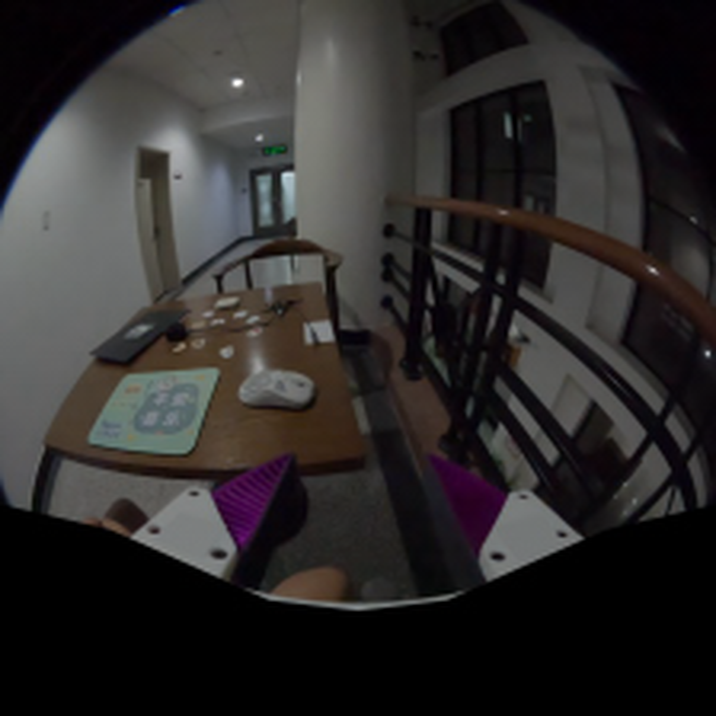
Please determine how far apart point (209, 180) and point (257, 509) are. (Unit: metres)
roughly 5.84 meters
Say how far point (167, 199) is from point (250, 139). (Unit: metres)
roughly 2.98 meters
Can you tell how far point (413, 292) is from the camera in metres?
roughly 1.33 meters
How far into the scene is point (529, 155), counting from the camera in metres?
roughly 3.02 meters
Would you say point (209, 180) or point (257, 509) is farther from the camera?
point (209, 180)
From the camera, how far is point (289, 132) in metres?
roughly 4.18 meters
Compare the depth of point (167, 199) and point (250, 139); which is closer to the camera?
point (167, 199)
